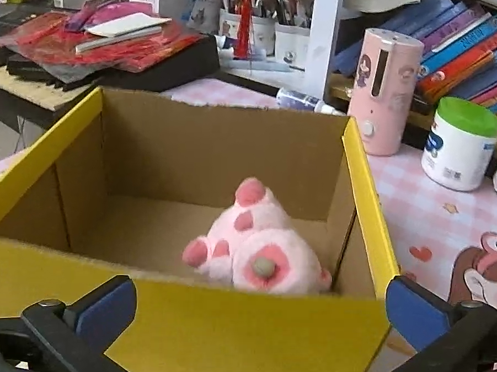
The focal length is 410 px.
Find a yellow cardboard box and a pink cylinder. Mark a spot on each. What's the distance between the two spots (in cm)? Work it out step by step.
Yellow cardboard box: pixel (186, 329), depth ≈ 19.3 cm
Pink cylinder: pixel (387, 92), depth ≈ 49.9 cm
Difference in the image plane ≈ 27.3 cm
Depth difference = 49.9 - 19.3 = 30.6 cm
Distance = √(difference in the image plane² + depth difference²) = √(27.3² + 30.6²) = 41.0 cm
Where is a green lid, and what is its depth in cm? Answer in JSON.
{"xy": [469, 116], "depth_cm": 46.3}
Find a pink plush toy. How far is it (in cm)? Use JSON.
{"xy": [257, 257], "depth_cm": 25.7}
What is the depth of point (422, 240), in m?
0.402
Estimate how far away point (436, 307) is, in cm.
10.2
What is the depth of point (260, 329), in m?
0.188
